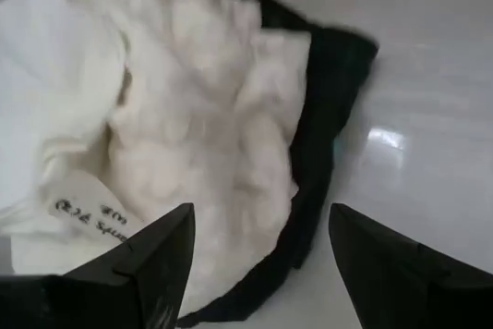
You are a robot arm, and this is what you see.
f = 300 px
1. Along the tool's pointing axis, how far past the tip is the paper tag, in mm?
About 57 mm along the axis.
2. Along the tool's pointing axis, how far past the tip is the white garment at (202, 122), in mm?
About 79 mm along the axis.
3. Which way should you move, and how far in each direction, so you point directly at the white garment at (202, 122), in mm?
Move 30 mm left and 18 mm up to align with the white garment at (202, 122).
4. teleop check: sideways distance from claw to the paper tag, in mm?
97 mm left or so.
